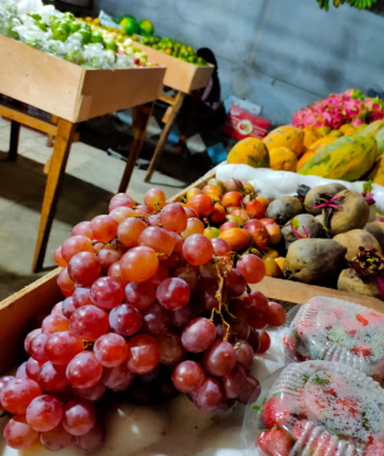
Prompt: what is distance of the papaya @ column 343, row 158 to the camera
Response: 1.87 meters

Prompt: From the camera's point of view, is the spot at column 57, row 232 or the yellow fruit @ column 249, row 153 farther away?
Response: the spot at column 57, row 232

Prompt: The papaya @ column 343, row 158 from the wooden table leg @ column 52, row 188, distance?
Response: 1.00 meters

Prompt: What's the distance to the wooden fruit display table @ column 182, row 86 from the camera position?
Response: 3.24 meters

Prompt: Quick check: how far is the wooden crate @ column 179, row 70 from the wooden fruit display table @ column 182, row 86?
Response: 0.09 meters

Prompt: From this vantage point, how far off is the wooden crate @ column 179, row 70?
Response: 3.22 meters

